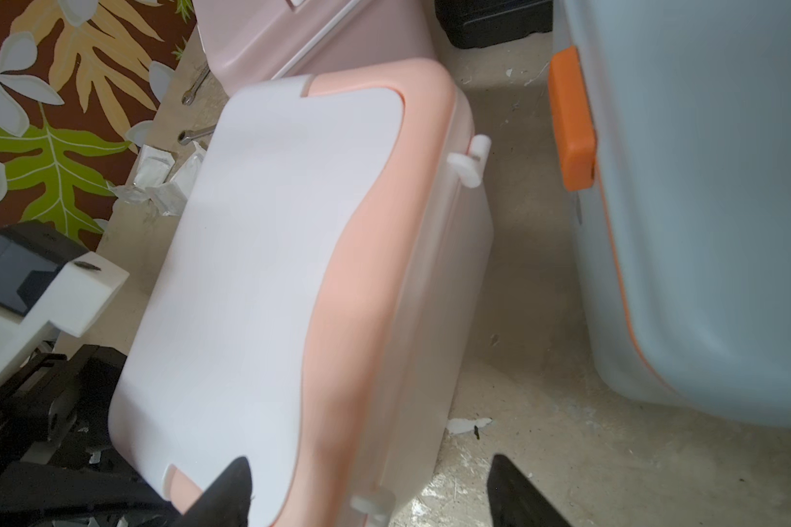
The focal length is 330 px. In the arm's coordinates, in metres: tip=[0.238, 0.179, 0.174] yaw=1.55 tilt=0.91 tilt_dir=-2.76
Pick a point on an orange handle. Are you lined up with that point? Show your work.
Orange handle: at (574, 131)
Where the gripper would land if lowered straight down: (472, 439)
Gap right in the picture ≈ 0.073 m
Gap up in the picture ≈ 0.108 m
Picture right, in the arm's axes = (cos(yaw), sin(yaw)) = (cos(1.55), sin(1.55)) = (0.021, 1.000)
Picture up, in the arm's axes = (-sin(yaw), cos(yaw)) = (-1.000, 0.021)
Move = gap right · picture right + gap up · picture up = 0.073 · (0.021, 1.000) + 0.108 · (-1.000, 0.021) = (-0.106, 0.075) m
New position = tip + move = (0.238, 0.179) + (-0.106, 0.075) = (0.132, 0.254) m
Distance to move = √((-0.106)² + 0.075²) = 0.130 m
Lined up (within 0.02 m)? 0.130 ≥ 0.02, so no
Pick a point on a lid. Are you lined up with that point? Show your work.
Lid: at (709, 78)
Where the gripper would land if lowered straight down: (472, 439)
Gap right in the picture ≈ 0.102 m
Gap up in the picture ≈ 0.097 m
Picture right, in the arm's axes = (cos(yaw), sin(yaw)) = (cos(1.55), sin(1.55)) = (0.021, 1.000)
Picture up, in the arm's axes = (-sin(yaw), cos(yaw)) = (-1.000, 0.021)
Move = gap right · picture right + gap up · picture up = 0.102 · (0.021, 1.000) + 0.097 · (-1.000, 0.021) = (-0.095, 0.104) m
New position = tip + move = (0.238, 0.179) + (-0.095, 0.104) = (0.143, 0.283) m
Distance to move = √((-0.095)² + 0.104²) = 0.141 m
Lined up (within 0.02 m)? 0.141 ≥ 0.02, so no
